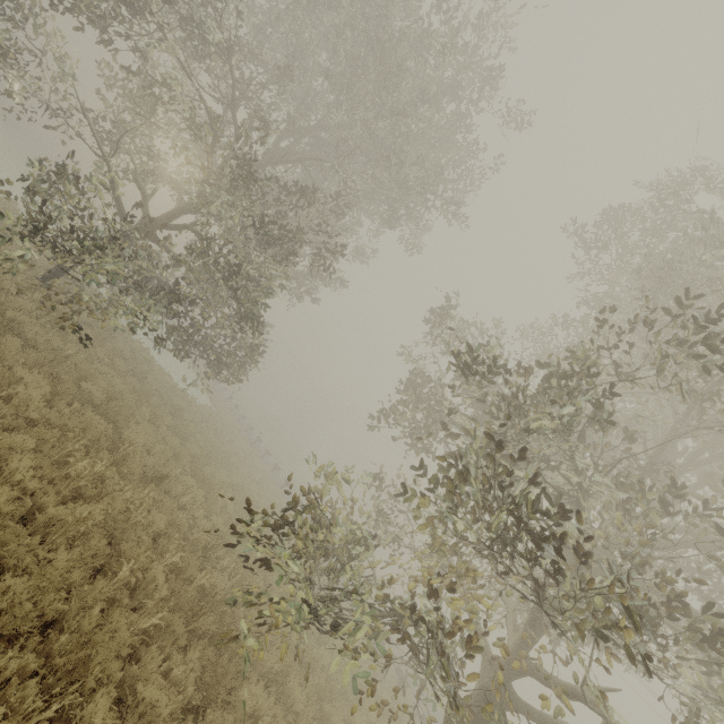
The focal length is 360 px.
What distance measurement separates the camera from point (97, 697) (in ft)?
12.0

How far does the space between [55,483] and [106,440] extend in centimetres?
252

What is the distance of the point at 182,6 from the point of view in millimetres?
11805

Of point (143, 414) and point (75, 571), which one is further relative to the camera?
point (143, 414)

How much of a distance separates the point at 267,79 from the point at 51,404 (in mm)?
12037

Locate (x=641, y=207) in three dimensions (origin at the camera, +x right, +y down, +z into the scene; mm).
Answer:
(9046, -4989, 11695)

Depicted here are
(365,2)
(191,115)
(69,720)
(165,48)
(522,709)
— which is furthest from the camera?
(365,2)

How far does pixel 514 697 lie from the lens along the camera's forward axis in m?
7.41

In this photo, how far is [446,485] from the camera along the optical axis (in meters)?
5.29

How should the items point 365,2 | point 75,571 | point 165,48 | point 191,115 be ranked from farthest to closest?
point 365,2 → point 191,115 → point 165,48 → point 75,571

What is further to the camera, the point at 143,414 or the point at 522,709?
the point at 143,414

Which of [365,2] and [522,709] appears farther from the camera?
[365,2]

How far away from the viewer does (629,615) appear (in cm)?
326

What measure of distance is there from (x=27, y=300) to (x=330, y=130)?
35.3 ft

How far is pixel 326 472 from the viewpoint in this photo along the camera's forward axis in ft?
22.5

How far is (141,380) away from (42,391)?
7.91 metres

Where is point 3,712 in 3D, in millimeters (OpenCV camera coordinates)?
(-3280, 3208, 3316)

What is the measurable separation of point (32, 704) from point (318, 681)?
23.7ft

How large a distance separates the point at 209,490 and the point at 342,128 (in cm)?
1340

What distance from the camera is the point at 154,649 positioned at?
517 cm

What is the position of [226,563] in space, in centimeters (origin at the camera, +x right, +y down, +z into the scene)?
(-331, 495, 888)

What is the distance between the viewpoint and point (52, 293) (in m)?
11.5

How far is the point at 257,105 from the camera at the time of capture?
13.2 meters
